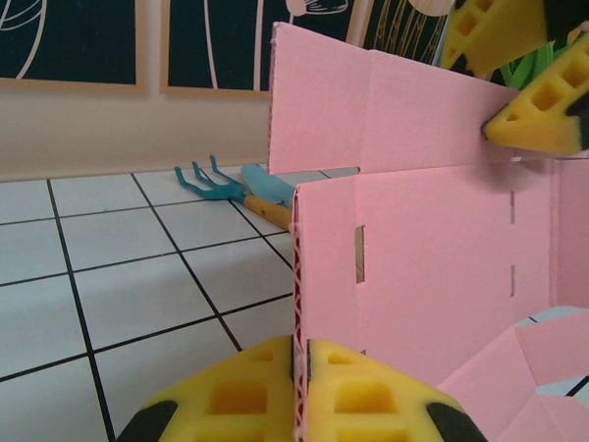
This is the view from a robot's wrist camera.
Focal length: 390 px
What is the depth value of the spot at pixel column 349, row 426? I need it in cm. 5.8
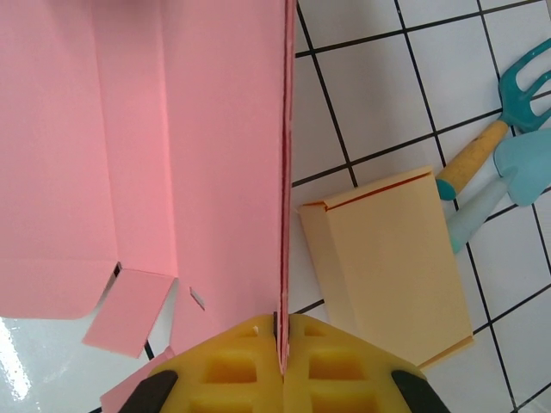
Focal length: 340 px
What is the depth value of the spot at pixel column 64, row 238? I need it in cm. 19.8
